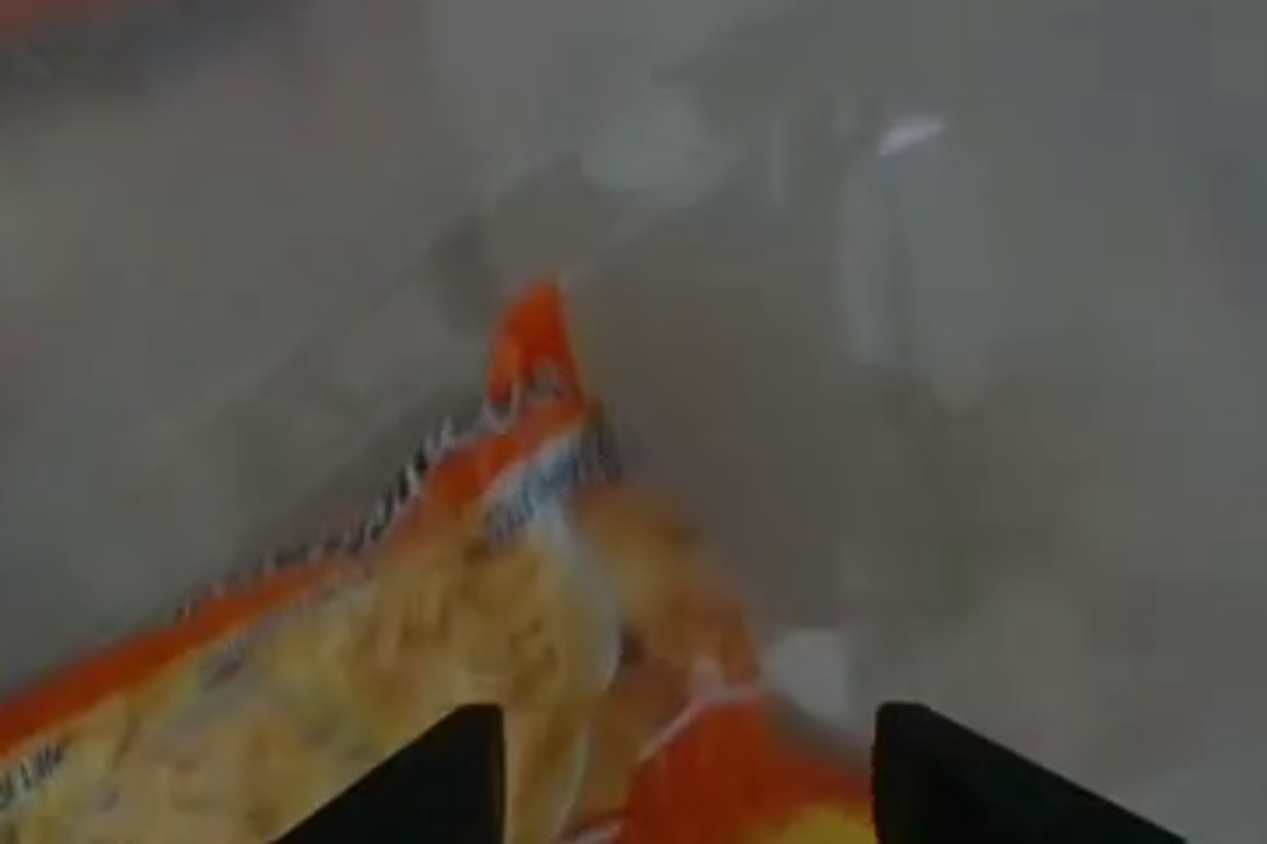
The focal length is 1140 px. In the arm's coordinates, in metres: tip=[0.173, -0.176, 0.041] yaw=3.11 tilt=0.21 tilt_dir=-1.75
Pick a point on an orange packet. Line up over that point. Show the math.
Orange packet: at (351, 716)
Going straight down, the gripper lands at: (676, 683)
Error right in the image ≈ -0.040 m
Error up in the image ≈ -0.003 m
Image right, in the arm's axes = (cos(yaw), sin(yaw)) = (cos(3.11), sin(3.11)) = (-1.000, 0.032)
Image up, in the arm's axes = (-sin(yaw), cos(yaw)) = (-0.032, -1.000)
Move = error right · image right + error up · image up = -0.040 · (-1.000, 0.032) + (-0.003) · (-0.032, -1.000) = (0.040, 0.002) m
Target = tip + move = (0.173, -0.176) + (0.040, 0.002) = (0.213, -0.174) m
Length of the move = √(0.040² + 0.002²) = 0.040 m
Lined up already (within 0.02 m)? 0.040 ≥ 0.02, so no
